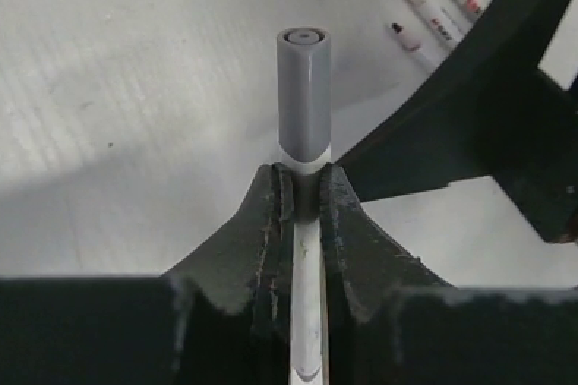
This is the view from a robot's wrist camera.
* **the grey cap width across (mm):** 12
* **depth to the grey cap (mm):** 129
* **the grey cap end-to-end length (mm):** 33
